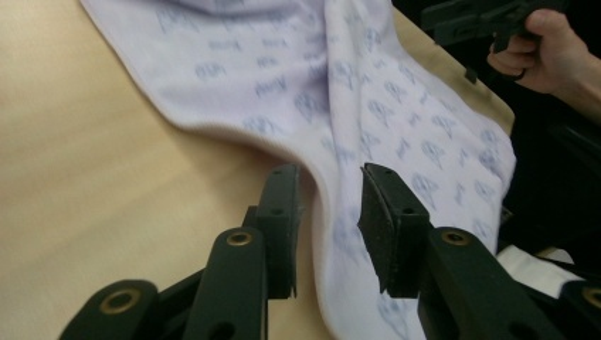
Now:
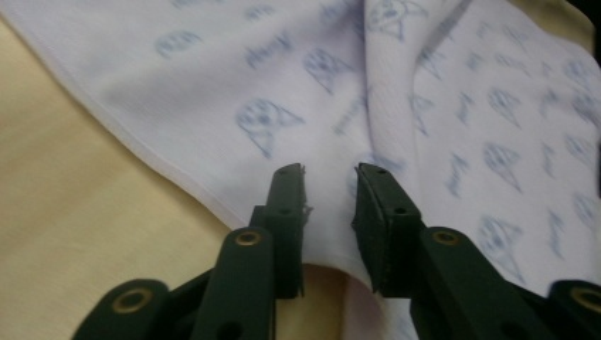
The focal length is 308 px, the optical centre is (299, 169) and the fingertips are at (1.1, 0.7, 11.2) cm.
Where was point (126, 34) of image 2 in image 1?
[177, 57]
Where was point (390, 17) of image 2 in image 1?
[342, 75]
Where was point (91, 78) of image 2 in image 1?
[152, 80]
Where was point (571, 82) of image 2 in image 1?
[485, 145]
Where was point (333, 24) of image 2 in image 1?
[316, 80]
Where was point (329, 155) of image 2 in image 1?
[309, 167]
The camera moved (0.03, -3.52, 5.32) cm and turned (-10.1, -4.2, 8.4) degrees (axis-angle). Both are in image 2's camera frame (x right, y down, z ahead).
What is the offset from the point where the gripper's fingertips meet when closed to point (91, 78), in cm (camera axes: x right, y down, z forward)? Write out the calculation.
Match in image 1: (152, 80)
Lens distortion: small
Corrected for the turn = (152, 80) rotated by (10.1, 4.2, -8.4) degrees = (155, 44)
Parallax in x = 155 − 91 = 64 px
Pixels from centre = 155 − 299 = -144 px
Depth = (focal length × move right − pixels from centre × move ahead) ÷ parallax = (308 × 0.03 − (-144) × 5.32) ÷ 64 = (9.24 − (-766.08)) ÷ 64 = 775.32 ÷ 64 = 12.1 cm
Right of the camera = (x − centre x) × depth ÷ focal length = (91 − 299) × 12.1 ÷ 308 = -8.2 cm
Down from the camera = (y − centre y) × depth ÷ focal length = (78 − 169) × 12.1 ÷ 308 = -3.6 cm
Offset = (right, down, depth) − fingertips = (-8.2, -3.6, 12.1) − (1.1, 0.7, 11.2) = (-9.3, -4.3, 0.9) cm
Would the fingertips close on that exact spot? no
